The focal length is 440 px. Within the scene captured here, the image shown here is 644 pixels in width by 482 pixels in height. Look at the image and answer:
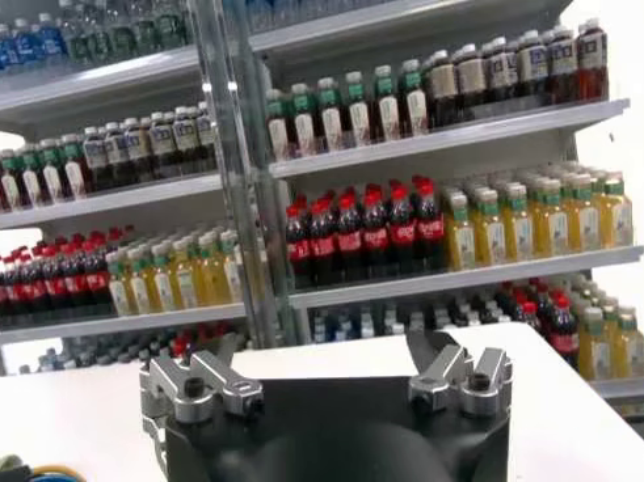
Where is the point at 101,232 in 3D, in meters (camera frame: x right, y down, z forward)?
(-0.820, -0.032, 1.590)

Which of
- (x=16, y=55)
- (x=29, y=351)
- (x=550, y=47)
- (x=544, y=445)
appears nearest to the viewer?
(x=544, y=445)

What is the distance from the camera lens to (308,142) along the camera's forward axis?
117.0 centimetres

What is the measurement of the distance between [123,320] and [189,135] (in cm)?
56.5

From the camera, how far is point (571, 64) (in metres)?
1.06

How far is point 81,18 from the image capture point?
1231 mm

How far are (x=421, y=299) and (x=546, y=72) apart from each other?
69.5cm

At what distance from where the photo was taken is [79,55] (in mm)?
1244

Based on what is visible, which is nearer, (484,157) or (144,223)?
(484,157)

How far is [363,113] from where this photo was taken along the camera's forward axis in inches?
44.78

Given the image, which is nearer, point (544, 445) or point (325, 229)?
point (544, 445)

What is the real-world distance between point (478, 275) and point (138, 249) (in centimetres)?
94.6

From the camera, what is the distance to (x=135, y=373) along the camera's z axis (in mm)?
645

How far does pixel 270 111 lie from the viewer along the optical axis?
116.2cm

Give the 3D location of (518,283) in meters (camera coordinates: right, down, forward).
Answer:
(0.573, 0.124, 1.277)

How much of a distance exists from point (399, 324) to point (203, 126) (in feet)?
2.50

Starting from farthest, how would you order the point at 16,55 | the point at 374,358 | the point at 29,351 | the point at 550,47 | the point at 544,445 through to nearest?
the point at 29,351 > the point at 16,55 > the point at 550,47 > the point at 374,358 > the point at 544,445

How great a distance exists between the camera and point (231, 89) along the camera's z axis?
103.3cm

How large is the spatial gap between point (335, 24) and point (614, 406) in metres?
1.17

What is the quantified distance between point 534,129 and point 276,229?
2.365 feet

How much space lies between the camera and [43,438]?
50.2 centimetres

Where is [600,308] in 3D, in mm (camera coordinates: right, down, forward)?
(692, 168, 1090)

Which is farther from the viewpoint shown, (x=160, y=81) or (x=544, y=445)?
(x=160, y=81)
